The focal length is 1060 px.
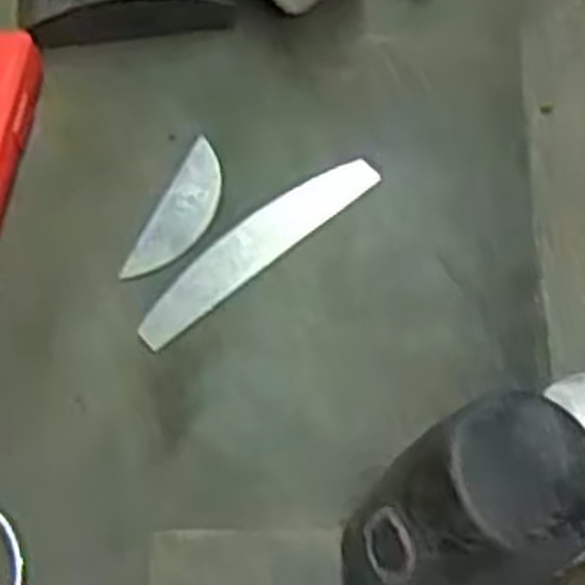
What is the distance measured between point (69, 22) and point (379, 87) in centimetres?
18.9

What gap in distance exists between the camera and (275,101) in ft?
2.087

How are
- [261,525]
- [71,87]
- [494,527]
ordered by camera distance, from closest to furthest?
[494,527] → [261,525] → [71,87]

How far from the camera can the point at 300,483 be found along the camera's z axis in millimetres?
499

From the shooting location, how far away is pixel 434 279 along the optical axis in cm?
56.3

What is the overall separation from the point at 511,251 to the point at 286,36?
0.674ft

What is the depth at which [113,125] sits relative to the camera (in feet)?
2.052

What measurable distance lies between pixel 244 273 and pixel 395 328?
87 mm

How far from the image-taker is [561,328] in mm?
538

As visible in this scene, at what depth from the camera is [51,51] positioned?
65.4cm

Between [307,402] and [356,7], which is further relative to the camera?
[356,7]

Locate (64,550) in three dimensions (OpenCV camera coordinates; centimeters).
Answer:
(-10.6, 12.0, 48.3)

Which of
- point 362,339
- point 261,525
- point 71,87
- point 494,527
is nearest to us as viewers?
point 494,527

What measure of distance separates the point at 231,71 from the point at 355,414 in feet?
0.806

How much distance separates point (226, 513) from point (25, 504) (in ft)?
0.312

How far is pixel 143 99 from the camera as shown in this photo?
2.092 feet

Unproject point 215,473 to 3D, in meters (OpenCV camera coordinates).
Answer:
(-0.037, 0.087, 0.505)

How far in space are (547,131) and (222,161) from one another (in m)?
0.184

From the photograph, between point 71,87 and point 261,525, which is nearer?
point 261,525

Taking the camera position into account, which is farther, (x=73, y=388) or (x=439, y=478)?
(x=73, y=388)

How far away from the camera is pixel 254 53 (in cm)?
66.0

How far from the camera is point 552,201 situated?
0.585 meters

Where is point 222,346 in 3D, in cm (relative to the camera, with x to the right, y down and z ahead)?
(-3.6, 2.8, 54.6)
